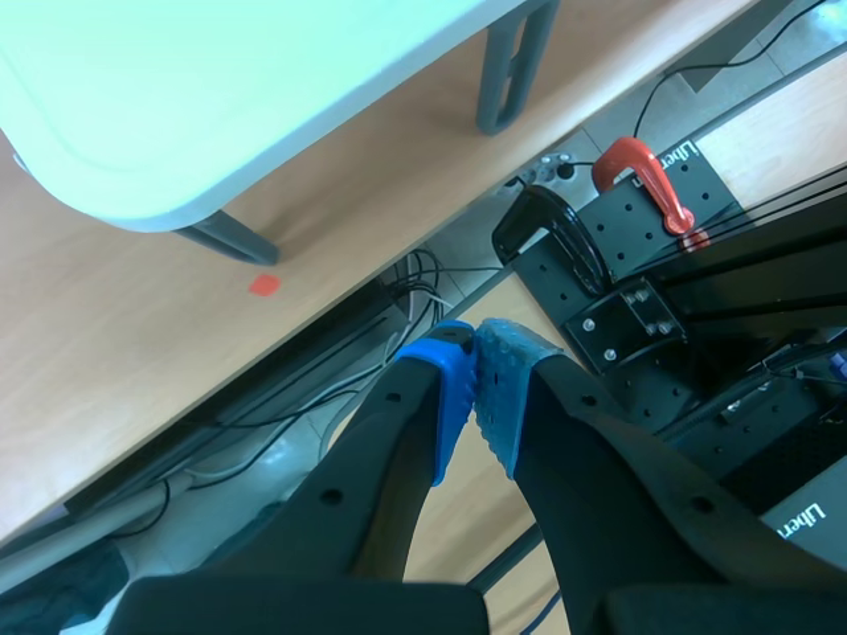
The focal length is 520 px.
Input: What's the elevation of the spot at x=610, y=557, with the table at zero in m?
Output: 0.379 meters.
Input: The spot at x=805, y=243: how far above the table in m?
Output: 0.200 meters.
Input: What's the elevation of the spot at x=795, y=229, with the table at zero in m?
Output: 0.206 meters.
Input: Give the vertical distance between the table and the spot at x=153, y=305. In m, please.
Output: 0.000 meters.
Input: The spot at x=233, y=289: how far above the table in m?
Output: 0.000 meters.
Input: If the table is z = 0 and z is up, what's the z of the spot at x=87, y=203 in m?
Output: 0.228 meters.
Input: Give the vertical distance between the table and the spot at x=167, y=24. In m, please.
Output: 0.231 meters.
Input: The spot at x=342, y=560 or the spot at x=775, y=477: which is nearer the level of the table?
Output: The spot at x=775, y=477.
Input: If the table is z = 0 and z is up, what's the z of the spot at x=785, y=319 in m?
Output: 0.167 meters.
